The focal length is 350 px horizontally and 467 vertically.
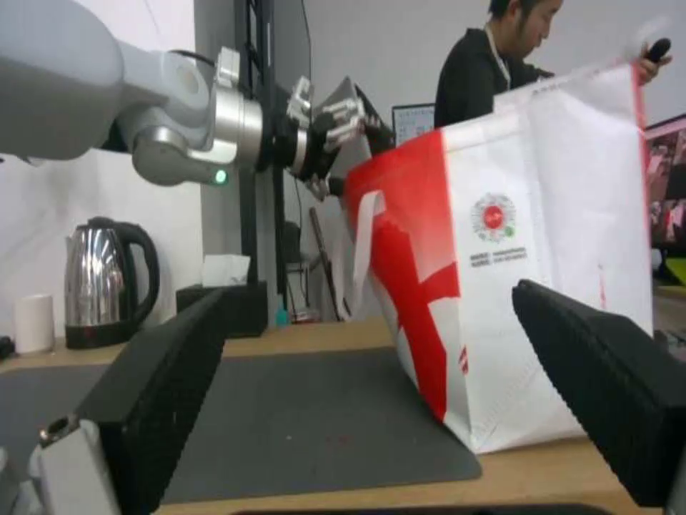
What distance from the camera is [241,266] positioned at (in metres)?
0.87

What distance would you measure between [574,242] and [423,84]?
8.629 ft

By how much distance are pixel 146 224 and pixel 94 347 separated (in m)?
0.26

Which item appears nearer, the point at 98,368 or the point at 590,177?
the point at 590,177

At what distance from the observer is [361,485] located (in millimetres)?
311

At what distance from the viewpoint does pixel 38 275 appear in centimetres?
92.2

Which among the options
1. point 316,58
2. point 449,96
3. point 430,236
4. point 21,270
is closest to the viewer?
point 430,236

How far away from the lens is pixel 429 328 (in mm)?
377

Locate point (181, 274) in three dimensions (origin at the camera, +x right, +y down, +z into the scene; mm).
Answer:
(-436, 32, 930)

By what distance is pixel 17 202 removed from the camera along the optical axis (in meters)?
0.91

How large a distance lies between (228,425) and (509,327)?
333 millimetres

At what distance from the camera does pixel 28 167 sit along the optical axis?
903 millimetres

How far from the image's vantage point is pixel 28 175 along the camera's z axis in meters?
0.90

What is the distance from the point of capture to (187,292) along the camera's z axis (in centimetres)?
81.6

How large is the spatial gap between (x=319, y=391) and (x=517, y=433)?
10.66 inches

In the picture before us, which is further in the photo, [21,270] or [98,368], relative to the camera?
[21,270]

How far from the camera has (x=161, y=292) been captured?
0.93 metres

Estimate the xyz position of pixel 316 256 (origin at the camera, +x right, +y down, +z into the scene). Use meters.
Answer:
(-0.234, -0.012, 2.980)

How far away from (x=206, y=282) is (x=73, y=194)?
41.0 centimetres

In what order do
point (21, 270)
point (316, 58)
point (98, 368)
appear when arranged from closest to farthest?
point (98, 368), point (21, 270), point (316, 58)

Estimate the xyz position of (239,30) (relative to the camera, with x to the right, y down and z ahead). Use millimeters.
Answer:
(-286, -467, 945)

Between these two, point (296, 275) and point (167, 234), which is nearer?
point (167, 234)

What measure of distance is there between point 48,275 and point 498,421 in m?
1.11
